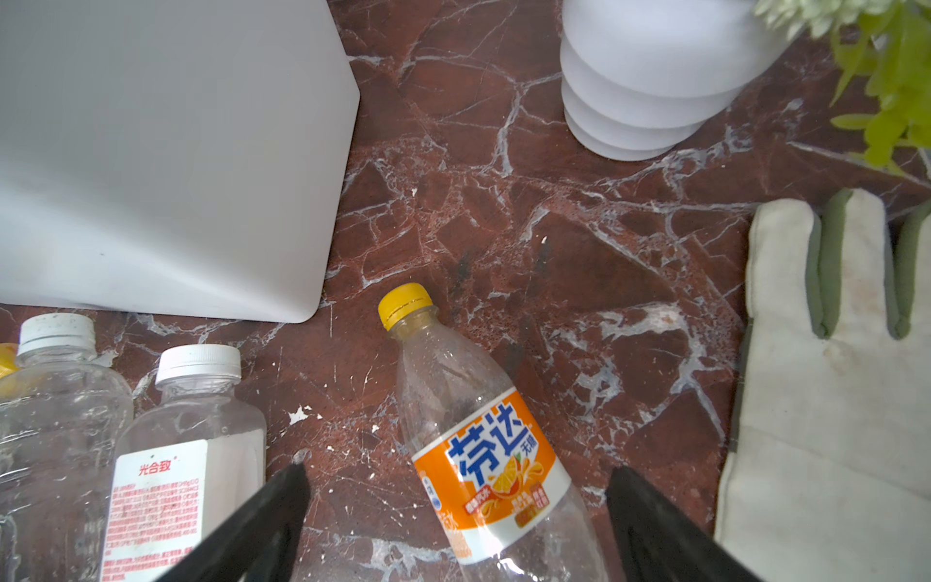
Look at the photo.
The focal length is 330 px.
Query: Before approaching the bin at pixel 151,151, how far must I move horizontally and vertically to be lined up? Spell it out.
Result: four inches to the left, three inches up
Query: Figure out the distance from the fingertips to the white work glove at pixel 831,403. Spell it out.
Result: eight inches
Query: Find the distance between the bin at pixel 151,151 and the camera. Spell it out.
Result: four inches
